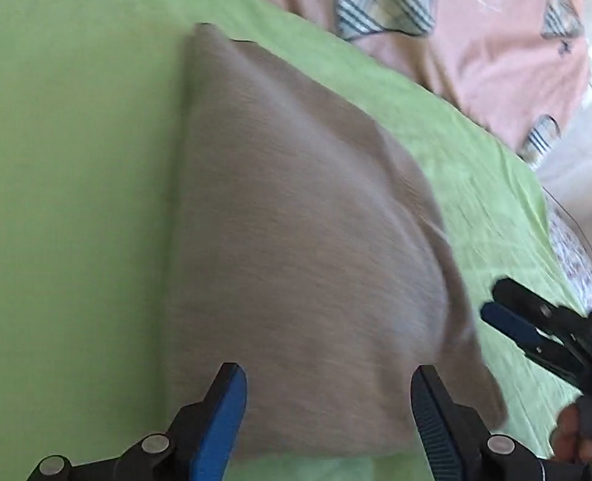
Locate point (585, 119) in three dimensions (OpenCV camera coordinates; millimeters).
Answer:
(1001, -462, 982)

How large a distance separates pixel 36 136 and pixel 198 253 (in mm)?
134

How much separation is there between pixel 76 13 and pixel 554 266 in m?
0.835

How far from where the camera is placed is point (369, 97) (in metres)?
0.461

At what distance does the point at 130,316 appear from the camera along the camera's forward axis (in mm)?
167

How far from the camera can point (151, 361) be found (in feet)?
0.520

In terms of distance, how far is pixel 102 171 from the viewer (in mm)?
202

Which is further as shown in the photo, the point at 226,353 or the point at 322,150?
the point at 322,150

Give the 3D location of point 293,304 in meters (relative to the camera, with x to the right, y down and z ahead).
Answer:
(-0.001, 0.029, 0.169)

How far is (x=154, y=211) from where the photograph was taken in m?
0.211

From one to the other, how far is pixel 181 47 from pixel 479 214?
0.448 m

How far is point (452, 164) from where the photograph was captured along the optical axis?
0.521 m

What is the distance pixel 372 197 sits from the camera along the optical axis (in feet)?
0.810

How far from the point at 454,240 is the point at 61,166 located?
39.8 centimetres

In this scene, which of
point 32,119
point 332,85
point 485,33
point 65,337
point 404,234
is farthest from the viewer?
point 485,33

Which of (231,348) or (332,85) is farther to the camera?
(332,85)

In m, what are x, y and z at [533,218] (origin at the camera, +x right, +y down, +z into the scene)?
(0.509, -0.057, 0.691)

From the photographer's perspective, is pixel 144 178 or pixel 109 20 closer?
pixel 144 178

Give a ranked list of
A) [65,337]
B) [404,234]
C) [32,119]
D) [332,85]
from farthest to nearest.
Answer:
[332,85]
[404,234]
[32,119]
[65,337]

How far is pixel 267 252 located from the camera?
0.177 meters

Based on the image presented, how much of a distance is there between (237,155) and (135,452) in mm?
164

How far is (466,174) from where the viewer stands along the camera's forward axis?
0.539 meters

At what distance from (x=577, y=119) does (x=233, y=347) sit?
137.6 cm
